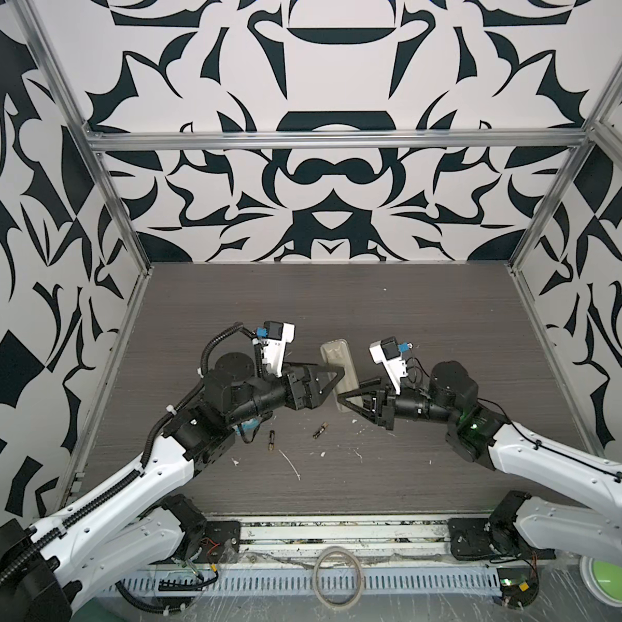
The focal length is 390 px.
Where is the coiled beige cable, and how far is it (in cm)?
(338, 548), 76.8 cm
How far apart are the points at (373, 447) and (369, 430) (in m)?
0.037
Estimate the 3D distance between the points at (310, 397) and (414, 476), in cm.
38.2
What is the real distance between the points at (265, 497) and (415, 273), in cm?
76.8
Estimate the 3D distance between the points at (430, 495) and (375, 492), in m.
0.113
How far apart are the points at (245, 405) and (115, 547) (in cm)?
25.1
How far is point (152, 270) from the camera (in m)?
1.230
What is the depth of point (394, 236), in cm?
121.2
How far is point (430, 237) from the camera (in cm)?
121.0
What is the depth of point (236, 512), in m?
0.791
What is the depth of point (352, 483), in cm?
82.4
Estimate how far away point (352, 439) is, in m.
0.889
